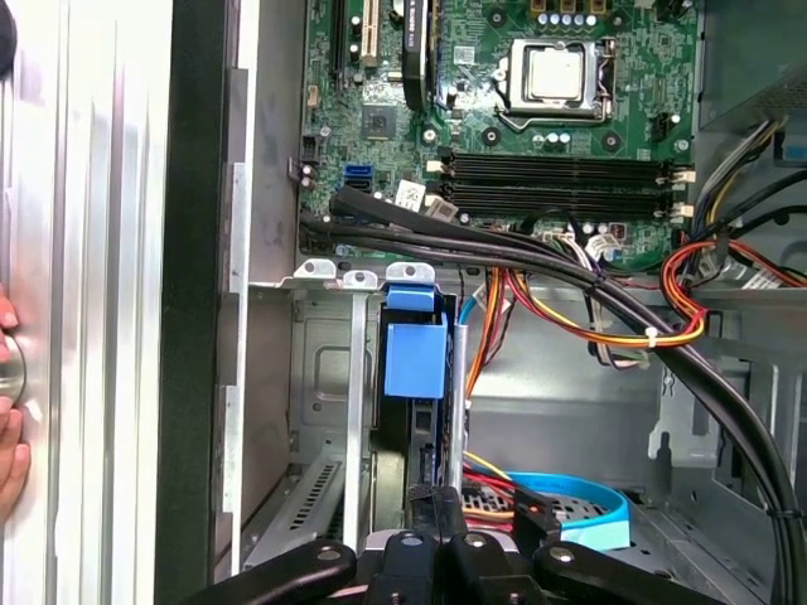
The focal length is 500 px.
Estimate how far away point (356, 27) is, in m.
0.31
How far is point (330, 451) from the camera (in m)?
0.34
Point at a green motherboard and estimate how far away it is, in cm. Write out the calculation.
Position in the image: (359, 120)
Opposite edges: (304, 107), (692, 107)
Span in the image = 692 - 304 = 388 px
Real span ~ 24.7 cm
Depth = focal length * real span / span in the image = 500 * 24.7 / 388 = 31.8 cm
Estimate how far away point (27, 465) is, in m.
0.35
